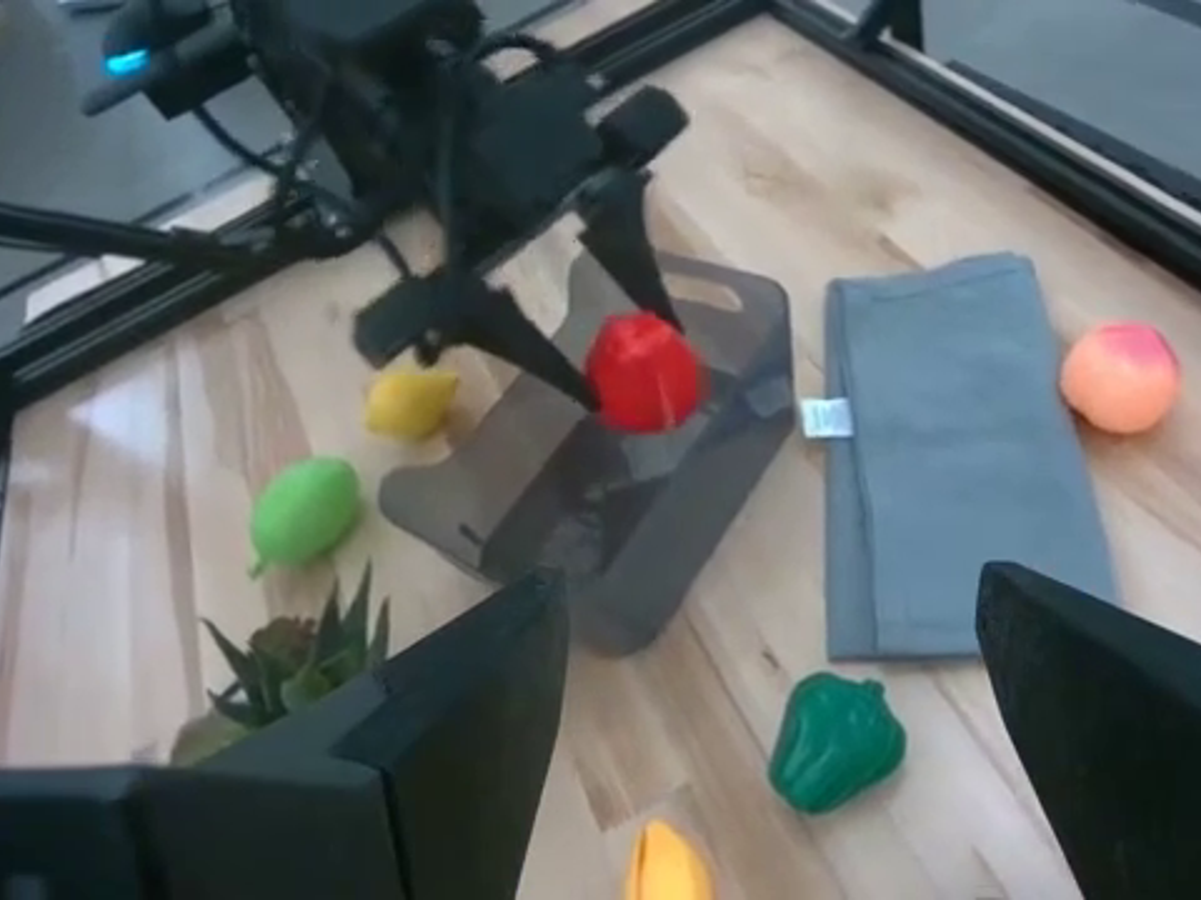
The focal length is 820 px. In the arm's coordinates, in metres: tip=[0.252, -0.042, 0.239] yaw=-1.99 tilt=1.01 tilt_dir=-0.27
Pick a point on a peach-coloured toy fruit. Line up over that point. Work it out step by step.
Peach-coloured toy fruit: pixel (1122, 363)
Spot straight below the gripper: (879, 889)
Gap right in the image ≈ 0.138 m
Gap up in the image ≈ 0.204 m
Image right, in the arm's axes = (cos(yaw), sin(yaw)) = (cos(-1.99), sin(-1.99)) = (-0.407, -0.913)
Image up, in the arm's axes = (-sin(yaw), cos(yaw)) = (0.913, -0.407)
Move = gap right × image right + gap up × image up = 0.138 × (-0.407, -0.913) + 0.204 × (0.913, -0.407) = (0.130, -0.209) m
Goal = tip + move = (0.252, -0.042) + (0.130, -0.209) = (0.382, -0.251) m
Distance to move = √(0.130² + (-0.209)²) = 0.246 m
Lined up to begin with (within 0.02 m)? 0.246 ≥ 0.02, so no
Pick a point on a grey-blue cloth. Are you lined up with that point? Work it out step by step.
Grey-blue cloth: pixel (959, 478)
Spot straight below the gripper: (879, 889)
Gap right in the image ≈ 0.061 m
Gap up in the image ≈ 0.174 m
Image right, in the arm's axes = (cos(yaw), sin(yaw)) = (cos(-1.99), sin(-1.99)) = (-0.407, -0.913)
Image up, in the arm's axes = (-sin(yaw), cos(yaw)) = (0.913, -0.407)
Move = gap right × image right + gap up × image up = 0.061 × (-0.407, -0.913) + 0.174 × (0.913, -0.407) = (0.134, -0.127) m
Goal = tip + move = (0.252, -0.042) + (0.134, -0.127) = (0.386, -0.169) m
Distance to move = √(0.134² + (-0.127)²) = 0.185 m
Lined up (within 0.02 m)? 0.185 ≥ 0.02, so no
